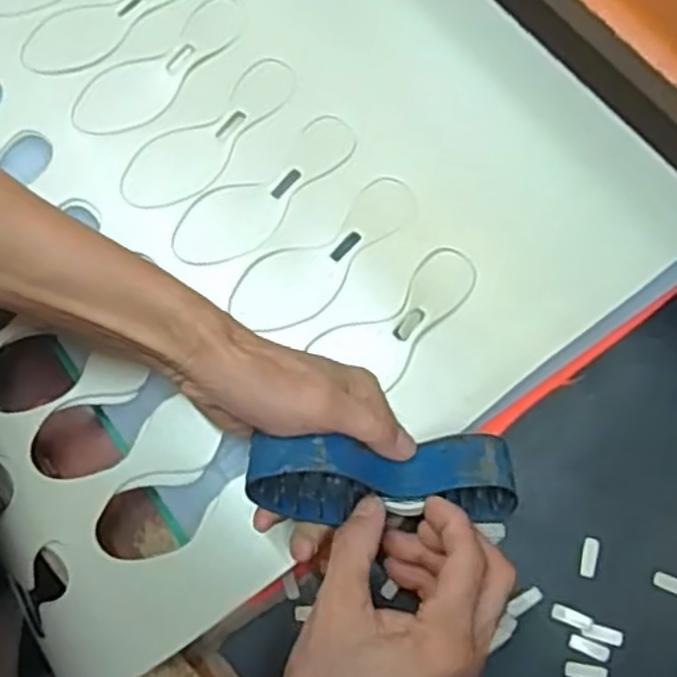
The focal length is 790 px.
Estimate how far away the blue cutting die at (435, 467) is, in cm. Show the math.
Endpoints: (244, 481), (514, 479)
Real span ≈ 14.1 cm
Span in the image = √((514 − 244)² + (481 − 479)²) = 270 px
Depth = focal length × real span / span in the image = 790 × 14.1 / 270 = 41.3 cm
